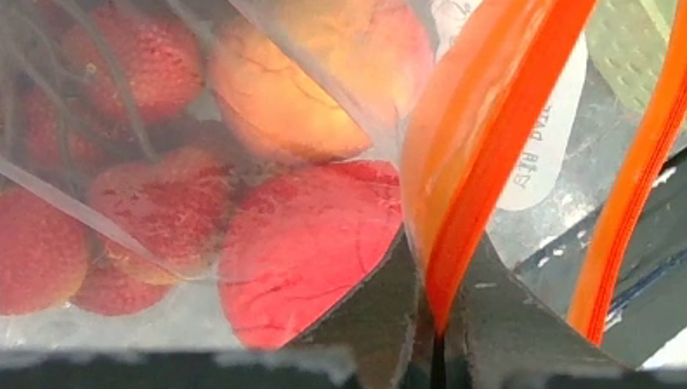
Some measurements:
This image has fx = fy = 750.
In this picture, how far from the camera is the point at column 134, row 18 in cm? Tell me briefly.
Around 25.0 cm.
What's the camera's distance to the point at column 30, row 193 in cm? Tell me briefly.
Looks like 24.5 cm.
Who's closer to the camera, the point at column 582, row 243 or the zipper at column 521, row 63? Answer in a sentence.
Pretty sure it's the zipper at column 521, row 63.
